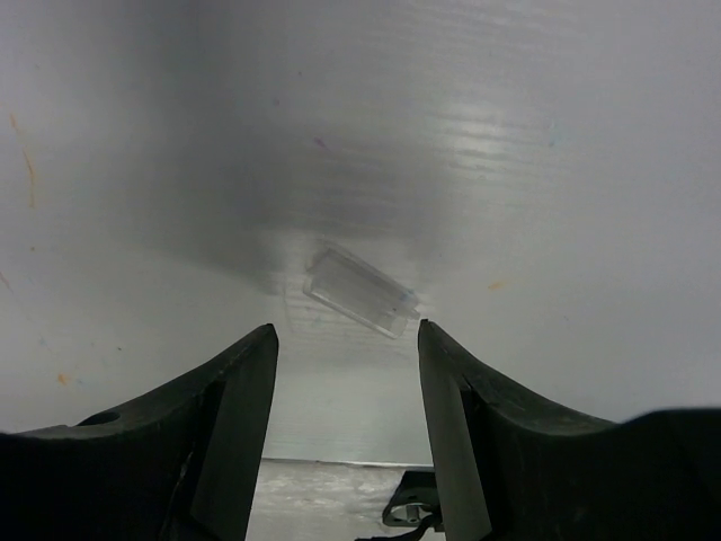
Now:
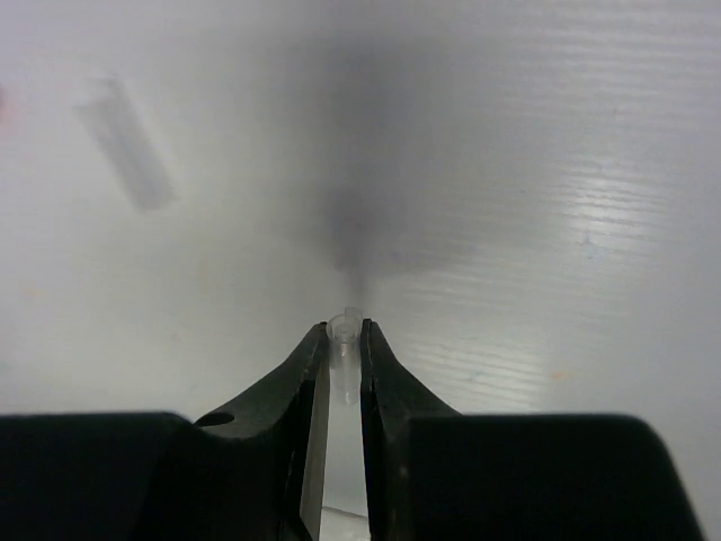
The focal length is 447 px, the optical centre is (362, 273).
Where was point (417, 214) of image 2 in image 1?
[357, 85]
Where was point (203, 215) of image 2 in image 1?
[43, 86]
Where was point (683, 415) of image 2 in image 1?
[602, 311]
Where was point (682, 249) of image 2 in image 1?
[637, 130]
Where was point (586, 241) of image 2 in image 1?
[546, 122]
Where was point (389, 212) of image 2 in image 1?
[321, 82]
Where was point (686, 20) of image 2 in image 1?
out of view
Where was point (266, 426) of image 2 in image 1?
on the gripper
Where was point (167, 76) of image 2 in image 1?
out of view
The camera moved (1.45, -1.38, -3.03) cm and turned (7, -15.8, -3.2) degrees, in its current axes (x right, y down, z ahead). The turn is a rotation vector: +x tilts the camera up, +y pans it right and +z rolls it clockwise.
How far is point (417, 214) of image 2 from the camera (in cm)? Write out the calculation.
Same point in image 1: (357, 85)
Lens distortion: small
With the camera's turn undone = (357, 85) rotated by (-7, 15.8, 3.2) degrees = (490, 144)
Disparity in x = 490 − 417 = 73 px
Pixels from centre = 490 − 362 = 128 px
Depth = (focal length × move right − pixels from centre × move ahead) ÷ disparity = (447 × 1.45 − 128 × (-3.03)) ÷ 73 = (648.15 − (-387.84)) ÷ 73 = 1035.99 ÷ 73 = 14.2 cm
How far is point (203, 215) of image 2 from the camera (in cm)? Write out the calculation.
Same point in image 1: (43, 86)
Lens distortion: small
With the camera's turn undone = (43, 86) rotated by (-7, 15.8, 3.2) degrees = (217, 156)
Disparity in y = 156 − 215 = -59 px
Pixels from centre = 156 − 273 = -117 px
Depth = (focal length × move down − pixels from centre × move ahead) ÷ disparity = (447 × (-1.38) − (-117) × (-3.03)) ÷ (-59) = (-616.86 − 354.51) ÷ (-59) = -971.37 ÷ (-59) = 16.5 cm
